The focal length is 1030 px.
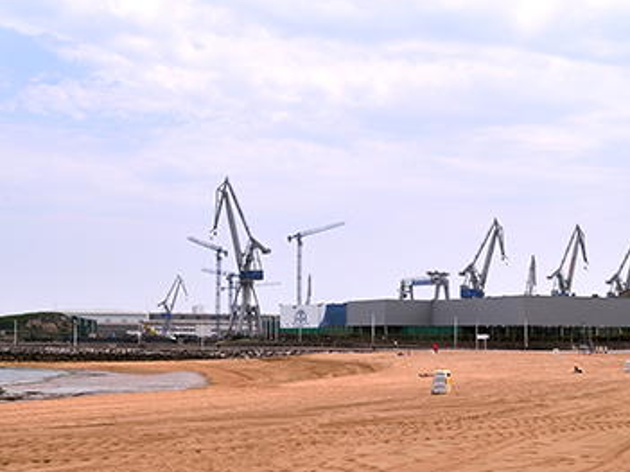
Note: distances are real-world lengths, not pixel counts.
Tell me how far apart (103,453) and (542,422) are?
882 centimetres

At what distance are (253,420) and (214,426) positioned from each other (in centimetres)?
121

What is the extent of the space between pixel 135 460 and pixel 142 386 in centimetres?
3561

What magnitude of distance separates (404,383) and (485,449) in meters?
21.5

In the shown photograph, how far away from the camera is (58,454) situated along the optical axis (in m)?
16.0

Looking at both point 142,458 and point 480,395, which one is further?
point 480,395

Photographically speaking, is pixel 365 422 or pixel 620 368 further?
pixel 620 368

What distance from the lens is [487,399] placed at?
2738 cm

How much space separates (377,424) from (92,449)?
6197mm

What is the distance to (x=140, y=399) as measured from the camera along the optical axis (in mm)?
32801

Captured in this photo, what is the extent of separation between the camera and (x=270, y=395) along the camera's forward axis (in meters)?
31.1

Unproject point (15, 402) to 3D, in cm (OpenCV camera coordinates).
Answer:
(-971, 541, 3318)

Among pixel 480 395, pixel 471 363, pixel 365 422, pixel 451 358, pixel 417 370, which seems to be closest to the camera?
pixel 365 422

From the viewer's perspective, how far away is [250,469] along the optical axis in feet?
47.4

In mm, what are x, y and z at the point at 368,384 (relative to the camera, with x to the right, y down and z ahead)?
(1908, 5330, 37237)

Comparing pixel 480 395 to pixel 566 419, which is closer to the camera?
pixel 566 419

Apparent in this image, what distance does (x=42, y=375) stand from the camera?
6795 cm

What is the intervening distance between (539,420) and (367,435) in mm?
4216

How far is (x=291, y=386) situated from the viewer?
38.6 metres

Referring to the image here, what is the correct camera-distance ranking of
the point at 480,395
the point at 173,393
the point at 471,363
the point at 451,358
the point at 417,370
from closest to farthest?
the point at 480,395 < the point at 173,393 < the point at 417,370 < the point at 471,363 < the point at 451,358

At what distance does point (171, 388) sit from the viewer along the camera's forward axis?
48349 millimetres

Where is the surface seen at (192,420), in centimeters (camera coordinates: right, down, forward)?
(-258, 390, 2178)

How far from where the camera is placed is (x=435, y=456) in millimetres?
15494
